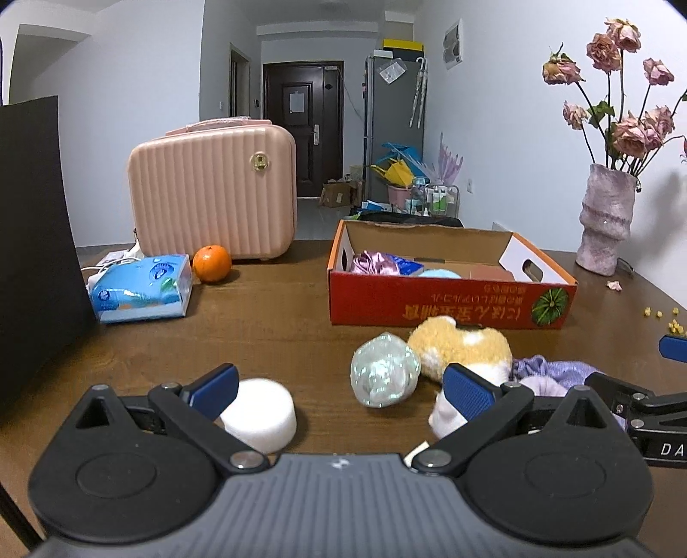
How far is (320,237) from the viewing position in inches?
125.39

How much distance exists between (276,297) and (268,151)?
0.231 m

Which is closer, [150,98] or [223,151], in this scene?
[223,151]

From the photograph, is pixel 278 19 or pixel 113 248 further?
pixel 278 19

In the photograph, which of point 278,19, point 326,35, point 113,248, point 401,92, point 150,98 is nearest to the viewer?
point 113,248

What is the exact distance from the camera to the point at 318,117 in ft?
14.086

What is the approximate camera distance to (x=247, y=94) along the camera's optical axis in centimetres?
347.0

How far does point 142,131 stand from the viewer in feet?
7.347

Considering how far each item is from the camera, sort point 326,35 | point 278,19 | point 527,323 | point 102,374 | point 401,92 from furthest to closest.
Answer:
point 326,35 > point 278,19 > point 401,92 > point 527,323 > point 102,374

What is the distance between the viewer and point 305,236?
3.214 metres

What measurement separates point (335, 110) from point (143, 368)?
15.716 feet

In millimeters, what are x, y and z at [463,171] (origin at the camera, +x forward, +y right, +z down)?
(1926, 805, -768)

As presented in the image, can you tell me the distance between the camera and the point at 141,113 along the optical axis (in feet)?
7.091

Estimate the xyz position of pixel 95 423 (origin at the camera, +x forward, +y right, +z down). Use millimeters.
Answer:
(70, -75, 42)

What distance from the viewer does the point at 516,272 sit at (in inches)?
19.92

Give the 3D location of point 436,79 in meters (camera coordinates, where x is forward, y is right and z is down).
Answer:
(2.248, 0.810, -1.785)

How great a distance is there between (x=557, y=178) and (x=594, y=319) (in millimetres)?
856

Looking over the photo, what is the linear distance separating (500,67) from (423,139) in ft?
5.313

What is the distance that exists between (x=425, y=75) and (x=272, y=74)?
259.5 centimetres

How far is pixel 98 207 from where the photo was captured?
2.522 meters

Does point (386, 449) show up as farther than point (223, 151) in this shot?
No

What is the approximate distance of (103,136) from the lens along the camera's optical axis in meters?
2.198

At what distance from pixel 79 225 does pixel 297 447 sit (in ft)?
12.320
